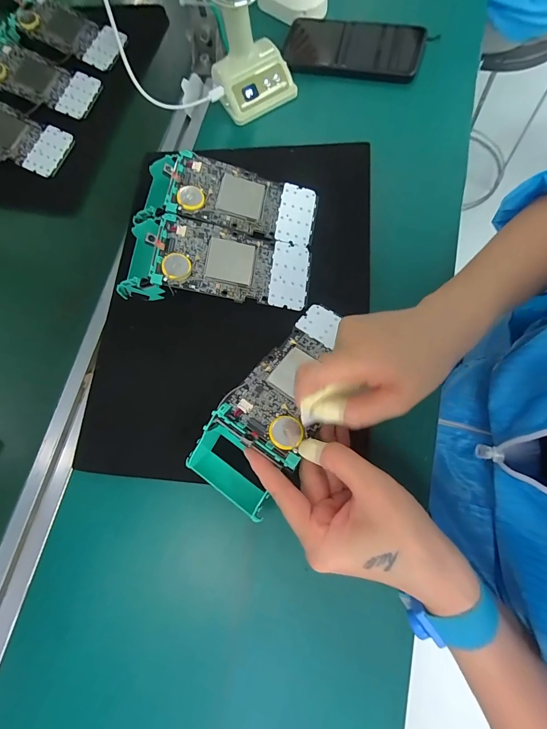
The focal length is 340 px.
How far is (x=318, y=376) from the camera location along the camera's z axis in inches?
8.36

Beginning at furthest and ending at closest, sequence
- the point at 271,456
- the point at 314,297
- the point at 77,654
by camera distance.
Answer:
the point at 77,654 → the point at 314,297 → the point at 271,456

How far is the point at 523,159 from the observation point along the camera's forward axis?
4.778ft

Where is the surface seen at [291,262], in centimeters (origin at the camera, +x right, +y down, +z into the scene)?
(1.7, -9.5, 31.8)

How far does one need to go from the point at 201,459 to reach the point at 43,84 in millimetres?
516

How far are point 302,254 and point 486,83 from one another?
134.0cm

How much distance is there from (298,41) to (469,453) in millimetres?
556

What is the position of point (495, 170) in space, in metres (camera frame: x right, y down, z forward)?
(0.830, -0.728, 1.295)

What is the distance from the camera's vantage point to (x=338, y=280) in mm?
317

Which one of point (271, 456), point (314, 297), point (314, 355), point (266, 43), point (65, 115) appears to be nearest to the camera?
point (271, 456)

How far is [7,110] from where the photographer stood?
0.412 meters

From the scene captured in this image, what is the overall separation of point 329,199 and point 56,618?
0.747 meters

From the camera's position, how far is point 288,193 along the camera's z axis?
0.336 meters

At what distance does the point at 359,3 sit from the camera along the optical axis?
67.2cm

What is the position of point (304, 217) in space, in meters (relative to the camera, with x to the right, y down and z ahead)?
(0.030, -0.143, 0.333)

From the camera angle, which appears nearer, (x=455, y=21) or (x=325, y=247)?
(x=325, y=247)

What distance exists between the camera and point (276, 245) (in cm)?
31.8

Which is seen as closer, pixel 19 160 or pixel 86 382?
pixel 86 382

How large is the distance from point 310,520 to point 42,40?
0.659 meters

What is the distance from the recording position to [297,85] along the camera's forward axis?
1.309ft

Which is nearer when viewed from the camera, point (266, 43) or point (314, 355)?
point (314, 355)

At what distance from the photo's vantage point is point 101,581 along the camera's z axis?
63.0cm

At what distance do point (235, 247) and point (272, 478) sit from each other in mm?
201
